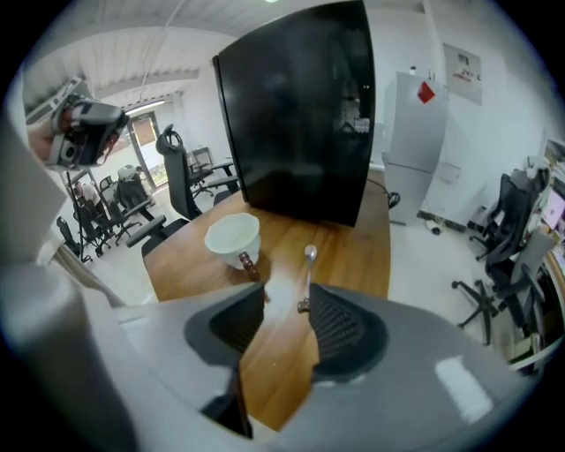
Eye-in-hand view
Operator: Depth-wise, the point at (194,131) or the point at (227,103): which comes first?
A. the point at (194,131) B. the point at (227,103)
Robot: B.
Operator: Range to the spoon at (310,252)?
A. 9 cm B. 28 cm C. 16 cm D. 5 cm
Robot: B.
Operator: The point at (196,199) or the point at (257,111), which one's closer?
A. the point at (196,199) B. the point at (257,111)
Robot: B.
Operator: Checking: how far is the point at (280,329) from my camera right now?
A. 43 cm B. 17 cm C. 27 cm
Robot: B.
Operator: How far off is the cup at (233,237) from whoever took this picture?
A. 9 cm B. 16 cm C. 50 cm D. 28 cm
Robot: D.
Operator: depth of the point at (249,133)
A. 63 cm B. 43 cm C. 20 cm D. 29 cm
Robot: D.
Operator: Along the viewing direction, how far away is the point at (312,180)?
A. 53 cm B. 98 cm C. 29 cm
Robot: C.
